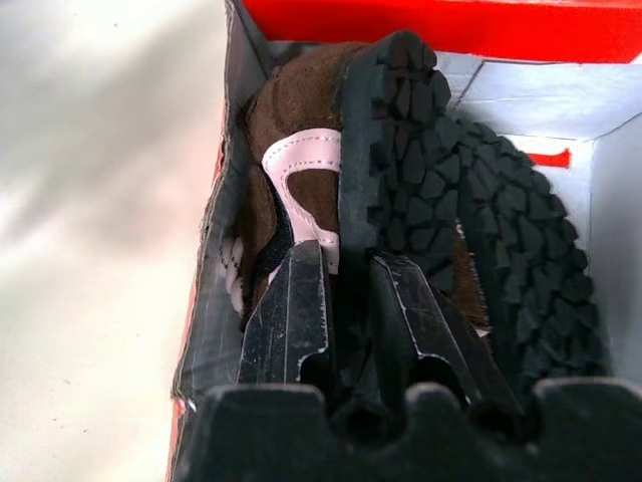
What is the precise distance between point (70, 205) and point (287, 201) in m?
0.129

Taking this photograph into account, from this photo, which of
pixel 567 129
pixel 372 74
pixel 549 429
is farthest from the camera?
pixel 567 129

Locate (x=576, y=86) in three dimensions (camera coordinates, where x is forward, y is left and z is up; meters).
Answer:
(0.134, -0.089, 0.053)

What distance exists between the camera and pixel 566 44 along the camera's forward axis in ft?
0.385

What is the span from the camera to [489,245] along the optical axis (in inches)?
5.10

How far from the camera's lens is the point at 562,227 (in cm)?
14.9

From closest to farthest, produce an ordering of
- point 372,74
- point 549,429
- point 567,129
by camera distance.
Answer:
point 549,429, point 372,74, point 567,129

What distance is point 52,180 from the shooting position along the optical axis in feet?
0.612

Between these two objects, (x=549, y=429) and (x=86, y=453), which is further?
(x=86, y=453)

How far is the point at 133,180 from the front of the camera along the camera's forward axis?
186 millimetres

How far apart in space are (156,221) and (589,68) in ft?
0.582

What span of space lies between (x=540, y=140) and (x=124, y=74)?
195 millimetres

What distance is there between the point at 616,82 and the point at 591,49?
0.020 metres

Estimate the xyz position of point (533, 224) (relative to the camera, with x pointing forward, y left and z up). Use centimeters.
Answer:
(14.1, -7.7, 0.6)

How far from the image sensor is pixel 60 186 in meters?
0.186

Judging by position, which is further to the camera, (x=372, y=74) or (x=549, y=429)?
(x=372, y=74)

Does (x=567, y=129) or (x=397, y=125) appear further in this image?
(x=567, y=129)

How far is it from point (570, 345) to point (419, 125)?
9.2cm

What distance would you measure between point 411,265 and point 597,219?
11.5cm

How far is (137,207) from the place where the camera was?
0.605 feet

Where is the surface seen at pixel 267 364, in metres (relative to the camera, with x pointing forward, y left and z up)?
(0.061, 0.007, -0.019)

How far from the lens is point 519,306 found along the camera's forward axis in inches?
5.08

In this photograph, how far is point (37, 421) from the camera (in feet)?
0.564
